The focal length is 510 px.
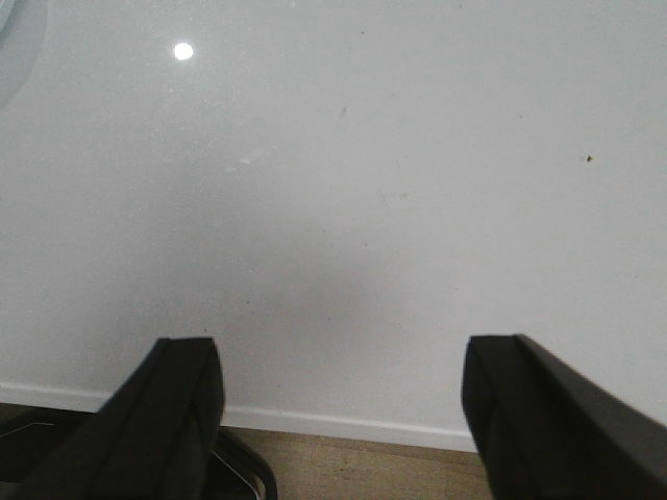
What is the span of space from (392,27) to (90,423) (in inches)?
11.72

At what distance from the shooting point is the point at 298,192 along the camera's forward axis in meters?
0.292

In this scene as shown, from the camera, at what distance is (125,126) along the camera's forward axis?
292 millimetres

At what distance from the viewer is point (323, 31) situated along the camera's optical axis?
31.6 cm

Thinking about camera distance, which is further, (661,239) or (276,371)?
(661,239)

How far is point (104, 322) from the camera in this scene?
0.267 m

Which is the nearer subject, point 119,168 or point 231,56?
point 119,168

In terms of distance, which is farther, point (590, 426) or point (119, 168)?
point (119, 168)

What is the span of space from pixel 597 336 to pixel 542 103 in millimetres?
142

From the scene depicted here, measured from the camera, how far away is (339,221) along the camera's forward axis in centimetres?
29.0

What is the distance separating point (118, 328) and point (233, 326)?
5.9 centimetres

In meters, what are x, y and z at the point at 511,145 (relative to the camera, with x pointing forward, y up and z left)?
(0.309, 0.056, -0.108)

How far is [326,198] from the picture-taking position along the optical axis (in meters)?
0.292

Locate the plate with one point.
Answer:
(8, 32)

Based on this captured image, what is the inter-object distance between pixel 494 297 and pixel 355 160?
0.110 m

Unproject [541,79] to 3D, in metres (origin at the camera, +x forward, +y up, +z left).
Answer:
(0.321, 0.098, -0.131)

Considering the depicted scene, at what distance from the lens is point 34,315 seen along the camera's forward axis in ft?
0.871

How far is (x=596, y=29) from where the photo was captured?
33.3cm
